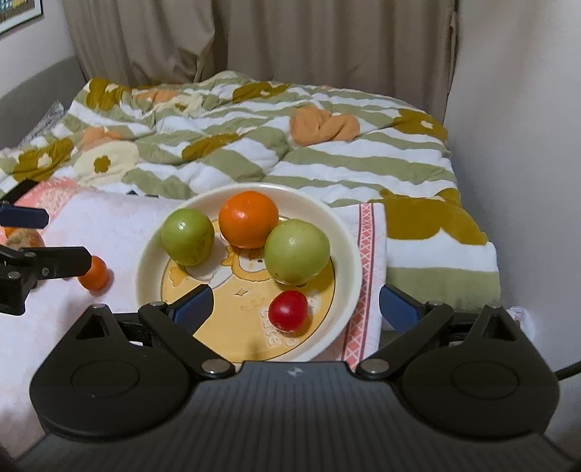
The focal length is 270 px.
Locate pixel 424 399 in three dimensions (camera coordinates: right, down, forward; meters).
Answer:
(0.027, 0.036, 0.042)

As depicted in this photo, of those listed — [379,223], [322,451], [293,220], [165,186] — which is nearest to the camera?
[322,451]

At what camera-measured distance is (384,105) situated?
95.4 cm

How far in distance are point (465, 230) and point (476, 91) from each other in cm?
68.8

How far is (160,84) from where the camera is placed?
121.6 centimetres

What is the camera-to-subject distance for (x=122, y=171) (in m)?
0.70

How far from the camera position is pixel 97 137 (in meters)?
0.80

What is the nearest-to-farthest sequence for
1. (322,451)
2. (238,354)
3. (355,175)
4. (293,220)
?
(322,451) → (238,354) → (293,220) → (355,175)

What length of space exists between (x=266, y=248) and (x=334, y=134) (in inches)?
25.07

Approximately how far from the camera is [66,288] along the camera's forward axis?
8.98 inches

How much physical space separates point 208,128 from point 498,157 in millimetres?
920

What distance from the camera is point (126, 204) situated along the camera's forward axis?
0.32 m

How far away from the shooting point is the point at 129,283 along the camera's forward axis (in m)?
0.24

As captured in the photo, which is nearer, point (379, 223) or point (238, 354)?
point (238, 354)

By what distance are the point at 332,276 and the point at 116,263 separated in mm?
234

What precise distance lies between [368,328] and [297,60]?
1.30m

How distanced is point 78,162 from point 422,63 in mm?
1490

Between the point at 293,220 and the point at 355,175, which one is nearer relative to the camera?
the point at 293,220

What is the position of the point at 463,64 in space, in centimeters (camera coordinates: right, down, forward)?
(66.9, -63.1, 78.2)

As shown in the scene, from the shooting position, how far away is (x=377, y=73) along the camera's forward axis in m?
1.13

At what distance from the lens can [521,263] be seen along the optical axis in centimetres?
47.9

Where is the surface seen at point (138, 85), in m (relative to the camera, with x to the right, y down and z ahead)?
(-0.894, -0.792, 1.227)

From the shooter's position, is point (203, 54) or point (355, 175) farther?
point (203, 54)
